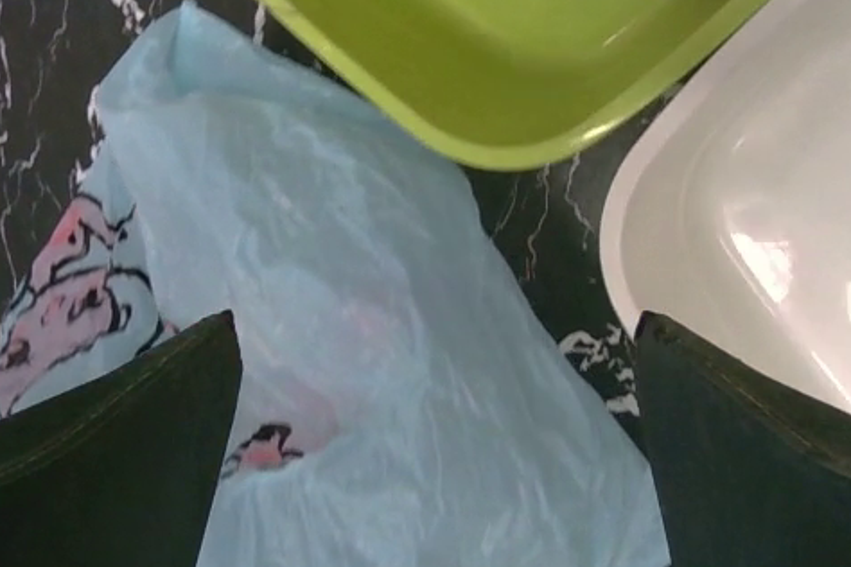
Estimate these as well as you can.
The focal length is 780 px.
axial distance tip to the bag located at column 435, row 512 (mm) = 19
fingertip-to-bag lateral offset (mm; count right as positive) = 5
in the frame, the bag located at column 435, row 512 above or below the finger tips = below
